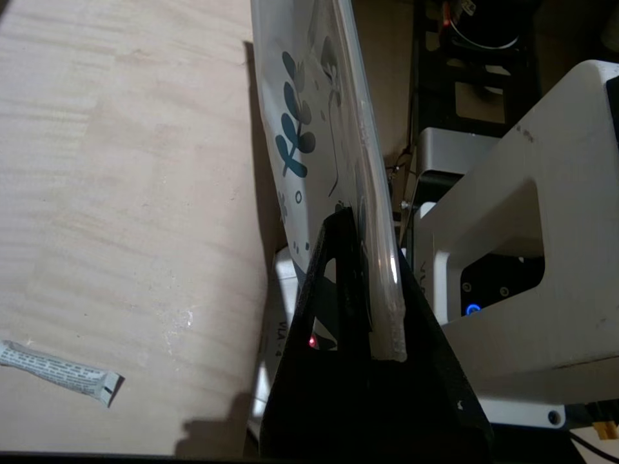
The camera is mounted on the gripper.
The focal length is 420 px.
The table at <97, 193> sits 0.256 metres from the camera.
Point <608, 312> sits 0.157 metres from the camera.
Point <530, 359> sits 0.202 metres from the camera.
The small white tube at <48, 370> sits 0.207 metres from the camera.
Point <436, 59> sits 0.478 metres from the camera.
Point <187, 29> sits 0.312 metres from the camera.
